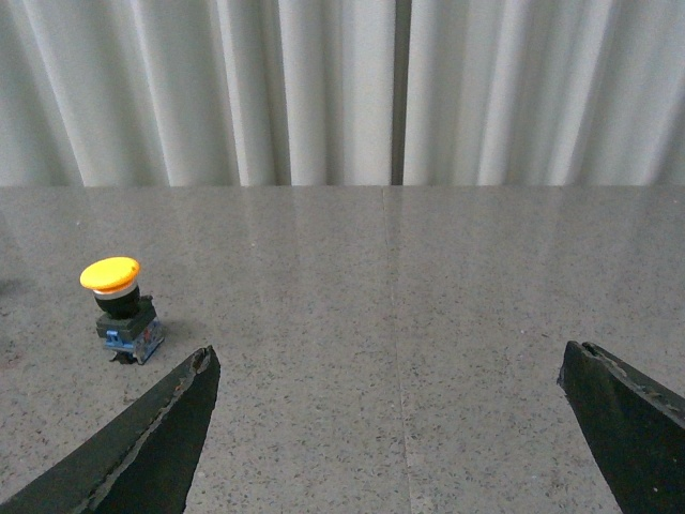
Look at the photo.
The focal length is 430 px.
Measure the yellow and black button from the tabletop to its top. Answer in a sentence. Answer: The yellow and black button rises 82 millimeters from the tabletop.
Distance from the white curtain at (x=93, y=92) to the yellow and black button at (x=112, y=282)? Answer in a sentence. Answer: The 3D distance between the yellow and black button at (x=112, y=282) and the white curtain at (x=93, y=92) comes to 496 millimeters.
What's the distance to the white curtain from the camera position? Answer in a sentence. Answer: Measured from the camera, the white curtain is 638 millimeters away.
